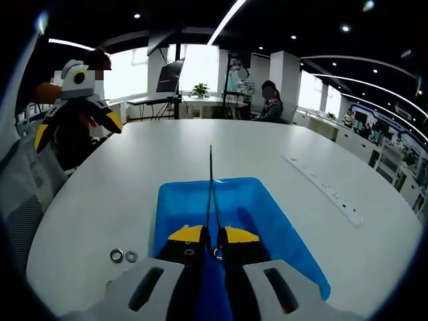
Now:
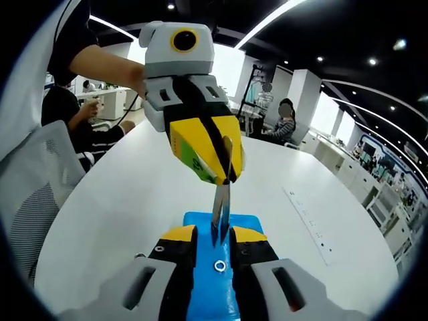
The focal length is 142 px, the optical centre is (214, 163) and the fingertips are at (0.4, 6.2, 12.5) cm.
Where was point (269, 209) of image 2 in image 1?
[272, 177]
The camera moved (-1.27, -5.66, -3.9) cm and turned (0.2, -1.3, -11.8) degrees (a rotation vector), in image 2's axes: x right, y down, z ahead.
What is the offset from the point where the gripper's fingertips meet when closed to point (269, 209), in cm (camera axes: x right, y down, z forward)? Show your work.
Match in image 1: (272, 177)
Lens distortion: too large to triangulate
Depth by eye ≈ 31.6 cm
Right of the camera ≈ 13.4 cm
Down from the camera ≈ 11.4 cm
From the fingertips = (right, down, depth) − fingertips = (13.4, 11.4, 31.6) − (0.4, 6.2, 12.5) = (13.0, 5.2, 19.1) cm
Between the fingers? no
